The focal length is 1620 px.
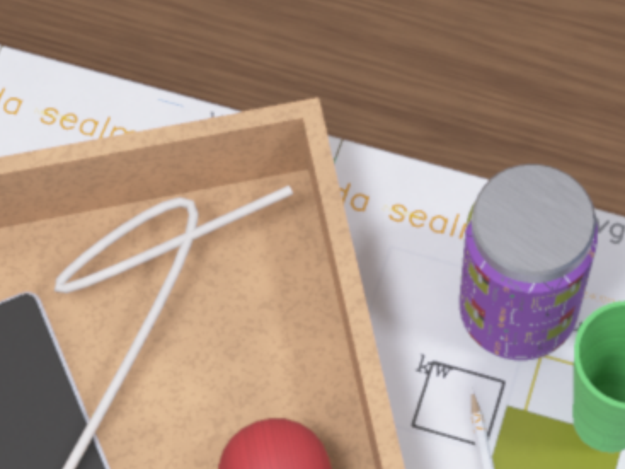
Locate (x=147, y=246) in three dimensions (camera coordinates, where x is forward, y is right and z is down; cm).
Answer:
(111.7, -11.1, 0.8)

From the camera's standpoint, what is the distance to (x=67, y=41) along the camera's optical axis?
7.224ft

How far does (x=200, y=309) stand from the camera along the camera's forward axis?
1.095m

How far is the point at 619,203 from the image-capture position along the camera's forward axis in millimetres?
2061

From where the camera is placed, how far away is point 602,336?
39.11 inches

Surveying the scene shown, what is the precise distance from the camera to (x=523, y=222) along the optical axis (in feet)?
3.159

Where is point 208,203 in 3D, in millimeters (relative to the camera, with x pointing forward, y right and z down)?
(1129, -71, -21)

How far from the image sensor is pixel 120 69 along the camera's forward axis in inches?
85.83

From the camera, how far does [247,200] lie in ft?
3.704

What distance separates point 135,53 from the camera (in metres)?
2.190

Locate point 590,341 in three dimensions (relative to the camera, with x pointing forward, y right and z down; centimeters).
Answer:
(98.7, 17.1, 6.6)

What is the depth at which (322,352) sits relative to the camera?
3.534ft
